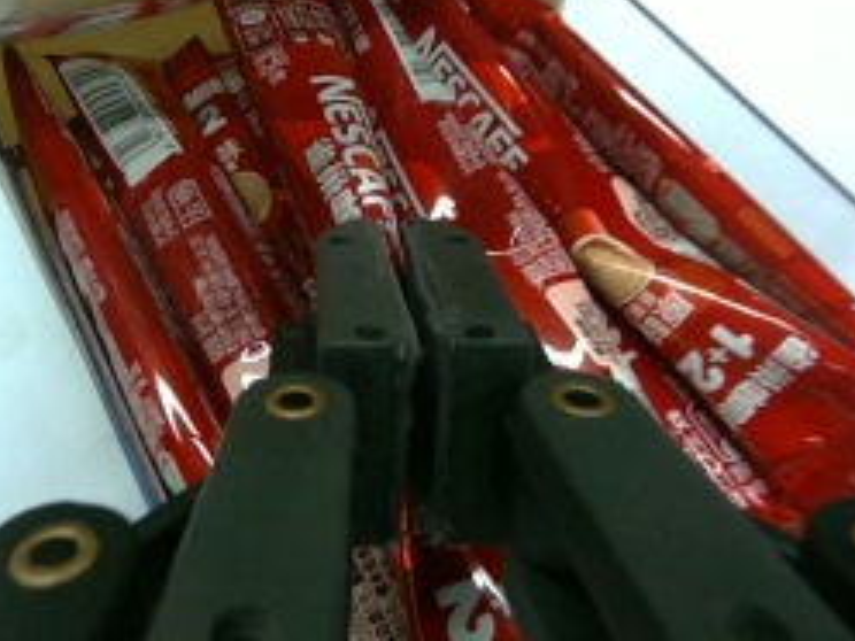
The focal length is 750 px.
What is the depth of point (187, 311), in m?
0.125
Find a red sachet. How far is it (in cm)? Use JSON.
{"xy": [149, 370], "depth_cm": 11.0}
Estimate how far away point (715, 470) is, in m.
0.124
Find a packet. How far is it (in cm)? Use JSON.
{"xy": [232, 298], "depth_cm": 12.5}
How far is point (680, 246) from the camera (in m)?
0.135
